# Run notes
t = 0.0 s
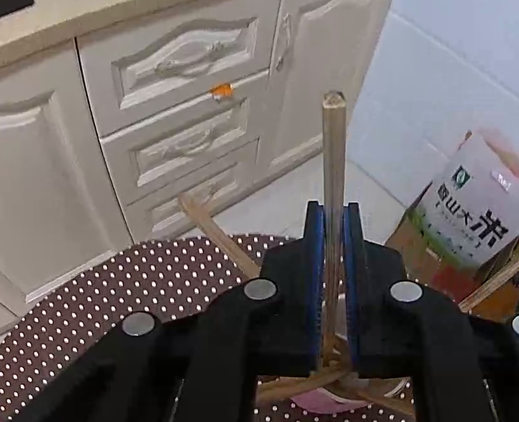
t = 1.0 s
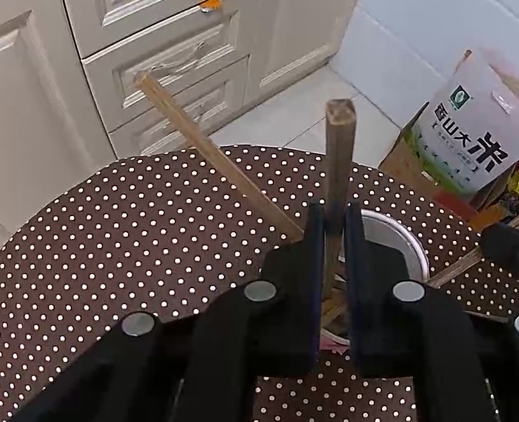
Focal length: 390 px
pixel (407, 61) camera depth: 102.0 cm
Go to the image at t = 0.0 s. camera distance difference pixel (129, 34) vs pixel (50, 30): 9.6 cm
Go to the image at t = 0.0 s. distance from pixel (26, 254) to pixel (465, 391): 86.6 cm
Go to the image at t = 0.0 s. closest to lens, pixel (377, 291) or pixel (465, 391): pixel (465, 391)
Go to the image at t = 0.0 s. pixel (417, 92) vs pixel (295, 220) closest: pixel (417, 92)
